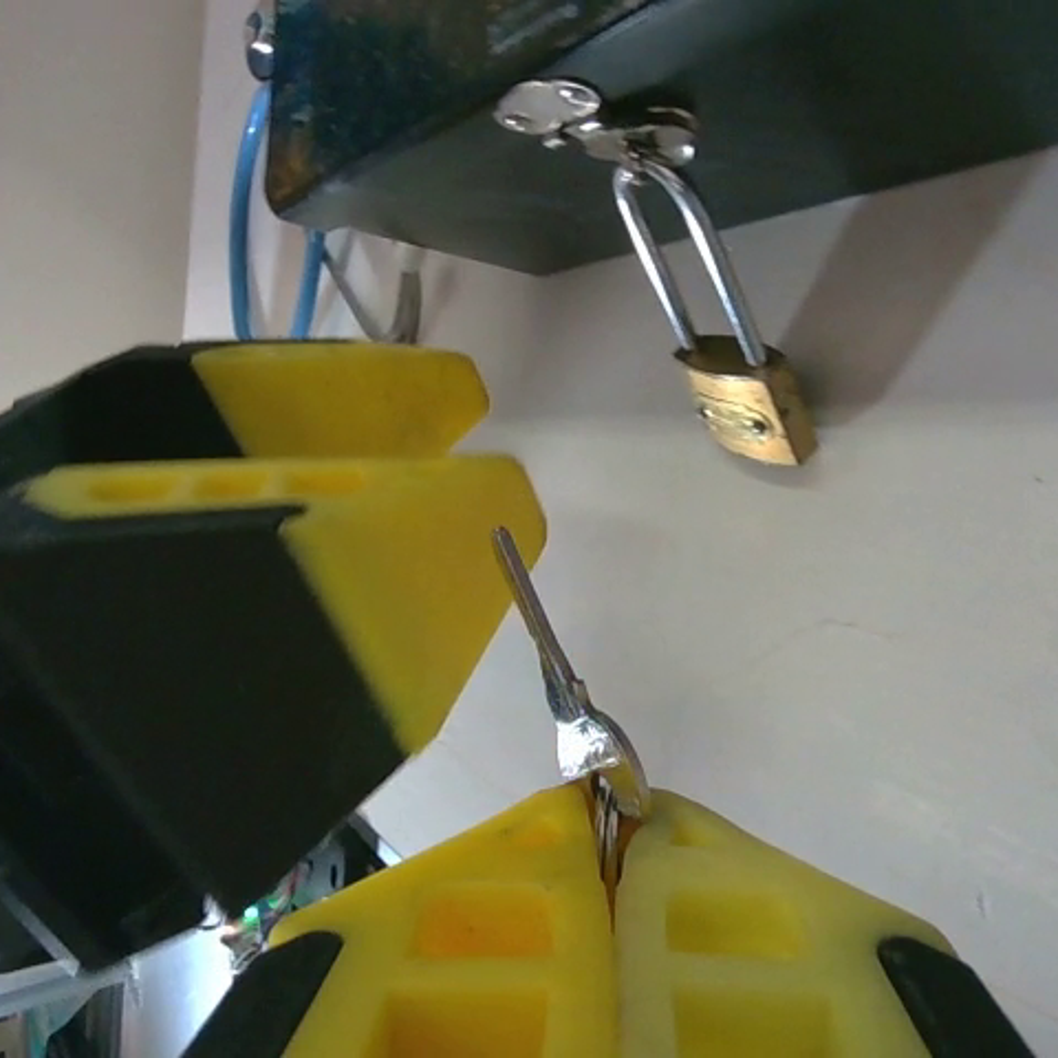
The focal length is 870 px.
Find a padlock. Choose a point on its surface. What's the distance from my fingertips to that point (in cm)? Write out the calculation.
Where the fingertips would meet: pixel (611, 839), depth ~ 9.4 cm
Padlock: pixel (748, 397), depth ~ 18.4 cm
Ahead = object depth - fingertip depth = 18.4 - 9.4 = 9.0 cm
Right of the fingertips ~ 3.1 cm
Down from the fingertips ~ -6.1 cm
Total distance = sqrt(ahead**2 + right**2 + down**2) = sqrt(9.0**2 + 3.1**2 + (-6.1)**2) = 11.3 cm
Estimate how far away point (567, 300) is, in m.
0.27
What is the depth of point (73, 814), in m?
0.11
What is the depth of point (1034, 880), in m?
0.16
